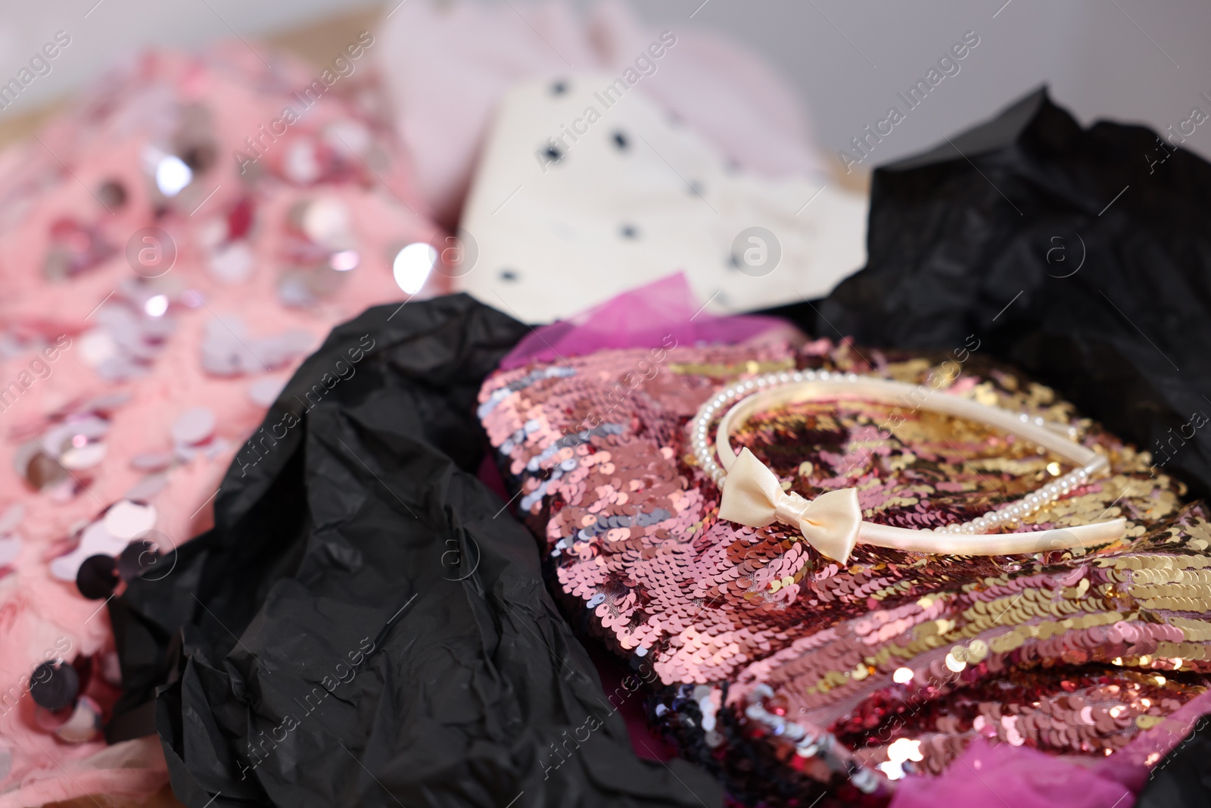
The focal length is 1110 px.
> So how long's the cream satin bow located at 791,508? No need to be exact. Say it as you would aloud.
five centimetres
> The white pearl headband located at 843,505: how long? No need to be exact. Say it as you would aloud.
fourteen centimetres
